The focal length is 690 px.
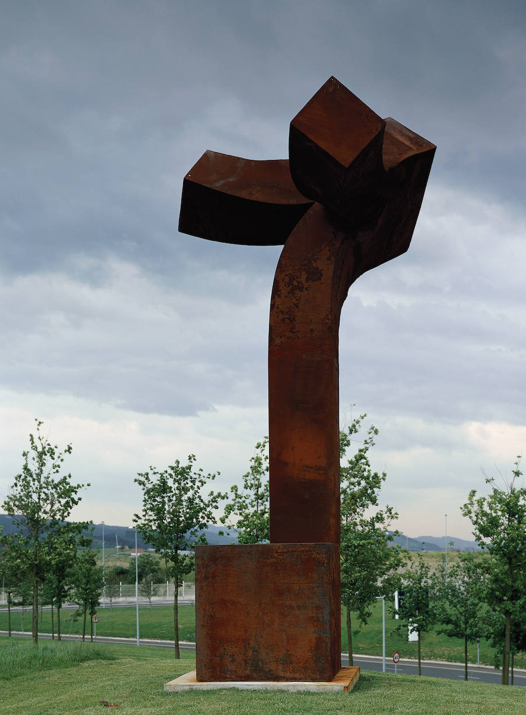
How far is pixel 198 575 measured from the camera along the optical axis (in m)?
9.66

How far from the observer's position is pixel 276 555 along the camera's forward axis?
939 centimetres

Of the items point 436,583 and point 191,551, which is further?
point 436,583

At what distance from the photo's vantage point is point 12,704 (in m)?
10.1

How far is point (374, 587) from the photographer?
24512 millimetres

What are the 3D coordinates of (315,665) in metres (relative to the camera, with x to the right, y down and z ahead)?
(0.69, 4.07, 9.10)

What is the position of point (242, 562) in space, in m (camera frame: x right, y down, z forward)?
(-0.28, 2.81, 9.45)

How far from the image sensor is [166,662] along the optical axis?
15.9 m

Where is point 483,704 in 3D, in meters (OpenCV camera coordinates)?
(2.76, 4.34, 8.63)

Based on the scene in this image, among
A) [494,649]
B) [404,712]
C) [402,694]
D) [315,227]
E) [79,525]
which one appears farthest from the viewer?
[494,649]

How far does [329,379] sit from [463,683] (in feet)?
24.5

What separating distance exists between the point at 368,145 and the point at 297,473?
4.83 m

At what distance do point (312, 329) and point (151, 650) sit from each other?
28041 mm

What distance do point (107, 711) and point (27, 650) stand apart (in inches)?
304

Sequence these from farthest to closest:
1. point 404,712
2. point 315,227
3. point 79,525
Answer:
point 79,525
point 315,227
point 404,712

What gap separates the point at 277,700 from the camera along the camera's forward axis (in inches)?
326

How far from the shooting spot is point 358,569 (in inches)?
945

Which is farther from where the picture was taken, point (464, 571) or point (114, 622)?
point (114, 622)

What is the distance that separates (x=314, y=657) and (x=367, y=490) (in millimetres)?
15312

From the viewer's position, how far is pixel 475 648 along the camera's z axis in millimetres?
46542

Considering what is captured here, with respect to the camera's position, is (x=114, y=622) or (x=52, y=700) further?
(x=114, y=622)

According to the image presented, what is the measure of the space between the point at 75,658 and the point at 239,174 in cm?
1153

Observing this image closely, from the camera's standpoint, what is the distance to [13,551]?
900 inches
